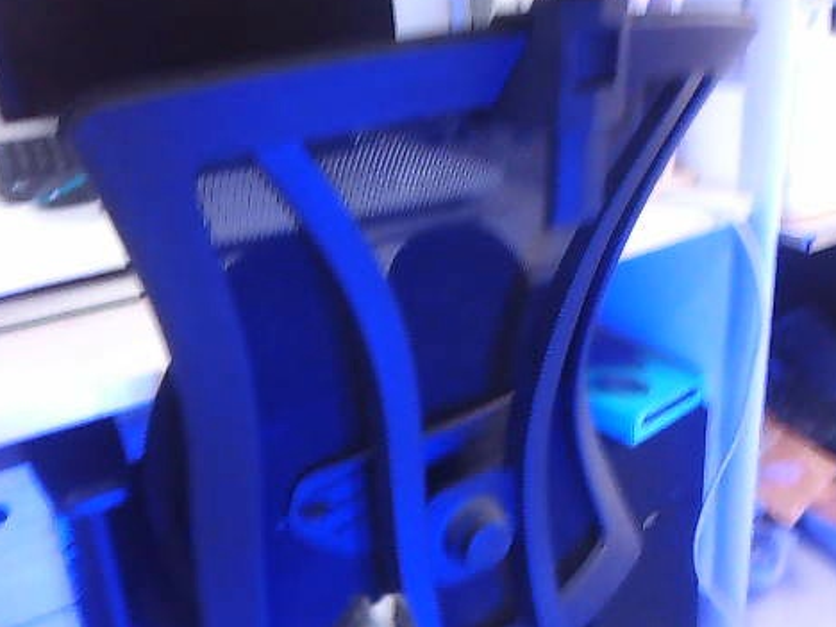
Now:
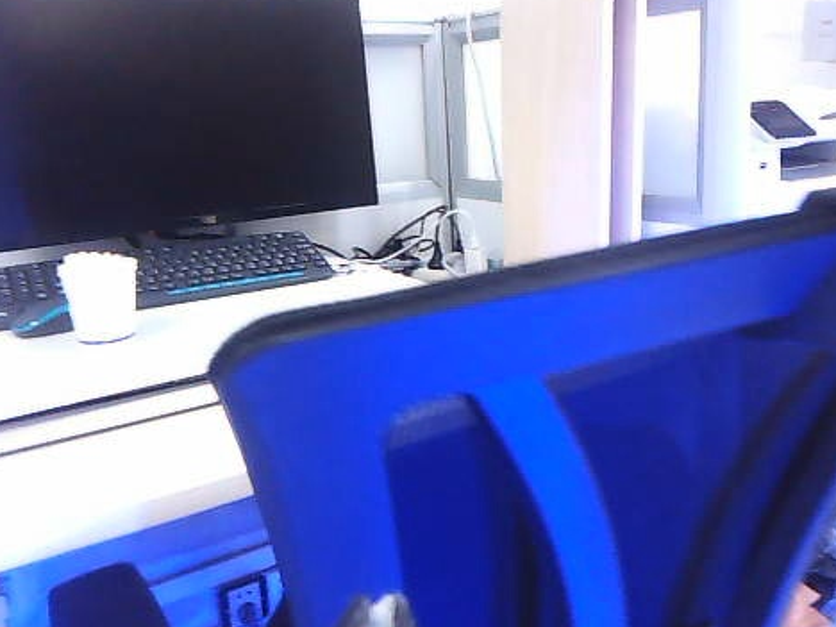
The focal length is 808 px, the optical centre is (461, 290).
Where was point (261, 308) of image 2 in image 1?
hidden
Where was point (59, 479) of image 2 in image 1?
[87, 345]
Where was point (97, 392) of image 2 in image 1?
[119, 261]
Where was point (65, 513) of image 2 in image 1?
[93, 377]
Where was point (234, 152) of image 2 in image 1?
[249, 16]
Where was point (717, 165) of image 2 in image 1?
[764, 22]
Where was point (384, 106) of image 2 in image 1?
out of view
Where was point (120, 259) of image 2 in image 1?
hidden
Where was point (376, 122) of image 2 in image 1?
out of view
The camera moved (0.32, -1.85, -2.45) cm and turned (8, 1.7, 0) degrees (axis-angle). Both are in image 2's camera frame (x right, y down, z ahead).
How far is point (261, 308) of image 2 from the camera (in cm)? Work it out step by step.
Match in image 1: hidden, so can't triangulate
Depth by eye ≈ 104.7 cm
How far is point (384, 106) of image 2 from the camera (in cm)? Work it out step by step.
Match in image 1: out of view, so can't triangulate
Depth by eye ≈ 153.1 cm
